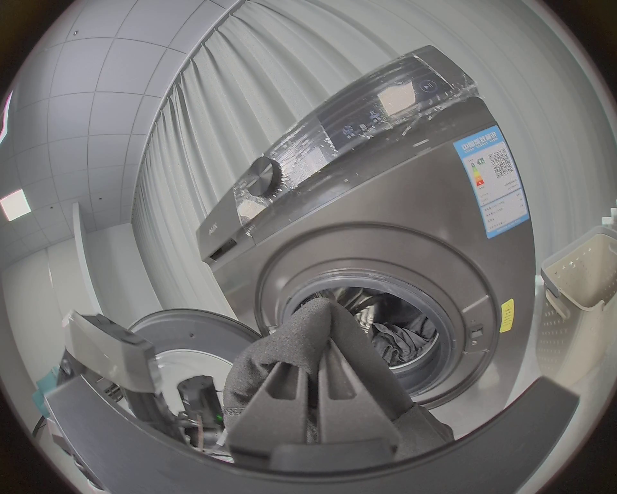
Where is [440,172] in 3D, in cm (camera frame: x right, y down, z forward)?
(13.9, -7.8, 13.9)

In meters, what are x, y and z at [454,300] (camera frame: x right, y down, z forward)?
(0.193, 0.071, 0.173)

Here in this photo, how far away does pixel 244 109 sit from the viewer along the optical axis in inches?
31.65

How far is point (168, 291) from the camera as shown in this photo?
2.162 meters

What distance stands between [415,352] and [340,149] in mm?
510

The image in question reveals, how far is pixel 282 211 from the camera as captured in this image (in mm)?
240

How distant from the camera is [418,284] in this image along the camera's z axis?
0.630 feet

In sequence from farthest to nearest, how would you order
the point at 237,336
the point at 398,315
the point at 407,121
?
the point at 398,315 → the point at 237,336 → the point at 407,121

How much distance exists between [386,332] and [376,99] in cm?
51.7

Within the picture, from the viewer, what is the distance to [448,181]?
138mm

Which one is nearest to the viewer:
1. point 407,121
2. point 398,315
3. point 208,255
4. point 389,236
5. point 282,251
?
point 407,121

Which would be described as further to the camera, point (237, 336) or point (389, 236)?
point (237, 336)

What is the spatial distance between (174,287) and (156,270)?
0.860 m

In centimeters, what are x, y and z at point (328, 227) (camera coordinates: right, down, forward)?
(2.6, -2.5, 21.8)

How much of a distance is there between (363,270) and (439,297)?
0.111 m

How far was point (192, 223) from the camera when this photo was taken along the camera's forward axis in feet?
4.134

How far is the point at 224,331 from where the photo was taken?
0.994ft

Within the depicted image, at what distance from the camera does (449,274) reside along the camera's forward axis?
6.60 inches

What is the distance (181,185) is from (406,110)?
5.650ft

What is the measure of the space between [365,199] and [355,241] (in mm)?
57

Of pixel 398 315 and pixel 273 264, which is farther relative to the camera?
pixel 398 315

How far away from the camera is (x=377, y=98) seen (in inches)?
5.56

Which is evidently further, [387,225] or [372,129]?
[387,225]
